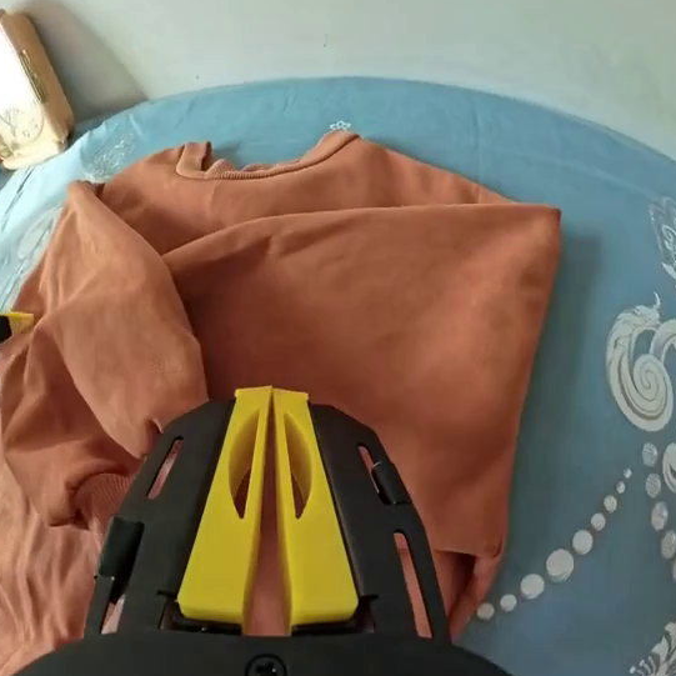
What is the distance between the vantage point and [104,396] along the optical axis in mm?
206

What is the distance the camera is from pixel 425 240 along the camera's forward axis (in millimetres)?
278

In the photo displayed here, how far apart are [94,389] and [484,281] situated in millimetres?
300

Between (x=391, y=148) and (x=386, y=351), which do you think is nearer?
(x=386, y=351)

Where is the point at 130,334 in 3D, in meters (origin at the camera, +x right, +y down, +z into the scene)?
(-0.146, -0.007, 0.221)

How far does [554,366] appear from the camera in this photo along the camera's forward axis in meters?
0.261

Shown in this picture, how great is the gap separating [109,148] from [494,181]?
0.671 metres

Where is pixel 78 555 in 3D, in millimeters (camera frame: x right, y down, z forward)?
(-238, 198, 220)

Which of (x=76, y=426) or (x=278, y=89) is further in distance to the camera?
(x=278, y=89)

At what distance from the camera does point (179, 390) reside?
200 millimetres

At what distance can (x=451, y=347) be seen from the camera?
0.247m

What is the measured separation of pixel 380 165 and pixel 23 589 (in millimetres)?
588

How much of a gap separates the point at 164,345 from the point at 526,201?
36.6cm

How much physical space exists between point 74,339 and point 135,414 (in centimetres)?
10.3

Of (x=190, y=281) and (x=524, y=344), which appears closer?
(x=524, y=344)

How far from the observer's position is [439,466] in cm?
21.3

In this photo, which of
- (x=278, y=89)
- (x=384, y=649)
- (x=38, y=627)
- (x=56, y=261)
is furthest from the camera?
(x=278, y=89)

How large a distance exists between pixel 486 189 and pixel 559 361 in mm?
183

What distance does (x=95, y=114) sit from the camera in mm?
642

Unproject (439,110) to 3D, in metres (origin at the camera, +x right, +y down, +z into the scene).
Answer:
(0.142, -0.297, 0.410)

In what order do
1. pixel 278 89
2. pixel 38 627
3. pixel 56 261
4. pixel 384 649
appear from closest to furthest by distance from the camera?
pixel 384 649 → pixel 38 627 → pixel 56 261 → pixel 278 89

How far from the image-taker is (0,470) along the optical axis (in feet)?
0.903

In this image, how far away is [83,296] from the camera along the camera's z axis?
0.258 meters
